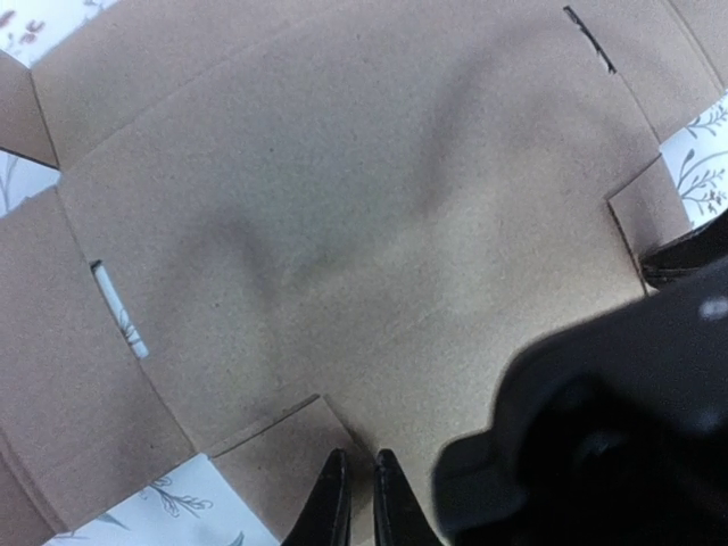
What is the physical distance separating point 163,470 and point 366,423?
0.204 ft

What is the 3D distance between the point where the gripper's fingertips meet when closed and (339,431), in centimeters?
1.1

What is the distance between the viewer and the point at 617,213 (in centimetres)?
10.5

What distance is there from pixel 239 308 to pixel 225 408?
0.091 ft

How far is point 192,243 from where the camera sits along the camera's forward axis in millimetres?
94

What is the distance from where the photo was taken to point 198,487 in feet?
0.308

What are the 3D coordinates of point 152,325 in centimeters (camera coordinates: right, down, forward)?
(-5.6, 1.6, 9.3)

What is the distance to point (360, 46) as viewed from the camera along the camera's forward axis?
0.100 metres

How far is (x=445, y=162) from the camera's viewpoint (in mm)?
100

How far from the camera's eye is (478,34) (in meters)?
0.103

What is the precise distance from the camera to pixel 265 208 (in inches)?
3.78

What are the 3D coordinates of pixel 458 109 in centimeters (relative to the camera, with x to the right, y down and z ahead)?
(2.8, -4.4, 10.1)

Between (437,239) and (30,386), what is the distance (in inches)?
5.05

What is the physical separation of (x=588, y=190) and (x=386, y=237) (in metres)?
0.066

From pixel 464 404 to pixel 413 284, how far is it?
0.121 feet

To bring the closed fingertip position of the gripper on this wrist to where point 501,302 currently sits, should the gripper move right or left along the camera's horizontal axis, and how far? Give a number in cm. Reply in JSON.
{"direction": "right", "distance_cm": 3.8}

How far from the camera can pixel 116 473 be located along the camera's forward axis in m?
0.089

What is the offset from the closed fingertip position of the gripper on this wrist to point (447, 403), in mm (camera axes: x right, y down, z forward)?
(23, -15, 7)

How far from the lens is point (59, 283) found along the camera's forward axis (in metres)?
0.091

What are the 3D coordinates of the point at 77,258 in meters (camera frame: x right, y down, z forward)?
(-0.082, -0.002, 0.092)

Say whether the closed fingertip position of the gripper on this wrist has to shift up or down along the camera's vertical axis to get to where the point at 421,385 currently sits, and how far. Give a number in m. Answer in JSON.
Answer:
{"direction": "up", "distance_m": 0.021}

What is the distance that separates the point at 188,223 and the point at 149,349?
0.036m
